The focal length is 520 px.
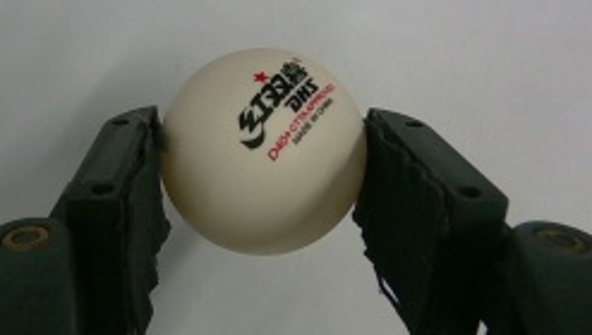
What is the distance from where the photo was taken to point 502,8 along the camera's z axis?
17.8cm

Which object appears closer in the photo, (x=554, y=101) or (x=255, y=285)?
(x=255, y=285)

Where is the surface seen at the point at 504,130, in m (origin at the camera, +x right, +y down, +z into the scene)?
(0.066, -0.012, 0.179)

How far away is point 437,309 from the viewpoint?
8.2 cm

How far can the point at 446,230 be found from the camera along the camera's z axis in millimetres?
77

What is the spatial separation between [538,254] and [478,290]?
0.012 m

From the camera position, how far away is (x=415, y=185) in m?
0.085

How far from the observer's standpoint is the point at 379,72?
0.551 ft

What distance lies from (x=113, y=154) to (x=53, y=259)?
0.025 metres

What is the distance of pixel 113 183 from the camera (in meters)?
0.074

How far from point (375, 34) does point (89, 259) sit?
12.2 cm

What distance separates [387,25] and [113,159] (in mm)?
113

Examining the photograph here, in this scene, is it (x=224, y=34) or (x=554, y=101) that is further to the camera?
(x=554, y=101)

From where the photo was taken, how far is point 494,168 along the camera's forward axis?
179mm

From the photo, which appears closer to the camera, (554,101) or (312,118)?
(312,118)

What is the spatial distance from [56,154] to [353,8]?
0.101 metres

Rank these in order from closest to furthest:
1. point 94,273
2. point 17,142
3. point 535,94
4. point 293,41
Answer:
point 94,273 < point 17,142 < point 293,41 < point 535,94

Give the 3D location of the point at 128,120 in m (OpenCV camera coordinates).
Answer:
(-0.033, -0.009, 0.097)

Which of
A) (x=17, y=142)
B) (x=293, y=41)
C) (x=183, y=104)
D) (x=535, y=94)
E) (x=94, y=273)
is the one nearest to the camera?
(x=94, y=273)

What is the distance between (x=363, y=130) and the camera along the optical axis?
0.101 metres

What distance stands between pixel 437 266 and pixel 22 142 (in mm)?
118

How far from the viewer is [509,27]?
179 millimetres

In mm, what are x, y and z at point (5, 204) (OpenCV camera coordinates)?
(-83, 11, 139)
